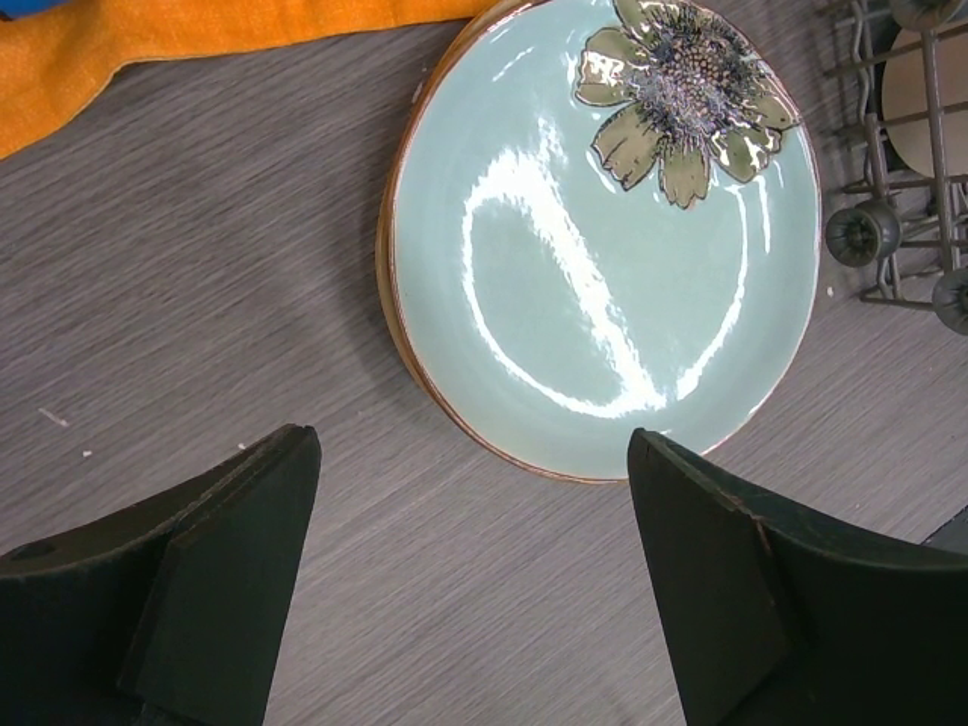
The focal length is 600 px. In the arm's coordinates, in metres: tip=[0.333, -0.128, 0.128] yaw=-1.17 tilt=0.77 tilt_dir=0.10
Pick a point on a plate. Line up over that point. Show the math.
Plate: at (599, 241)
Where the gripper would land: (411, 381)
Error right in the picture ≈ 0.081 m
Error up in the picture ≈ 0.055 m
Picture right, in the arm's axes = (cos(yaw), sin(yaw)) = (cos(-1.17), sin(-1.17)) = (0.390, -0.921)
Picture up, in the arm's axes = (-sin(yaw), cos(yaw)) = (0.921, 0.390)
Move = error right × picture right + error up × picture up = 0.081 × (0.390, -0.921) + 0.055 × (0.921, 0.390) = (0.082, -0.053) m
Goal = tip + move = (0.333, -0.128) + (0.082, -0.053) = (0.415, -0.181) m
Distance to move = √(0.082² + (-0.053)²) = 0.098 m
Lined up already (within 0.02 m)? 0.098 ≥ 0.02, so no
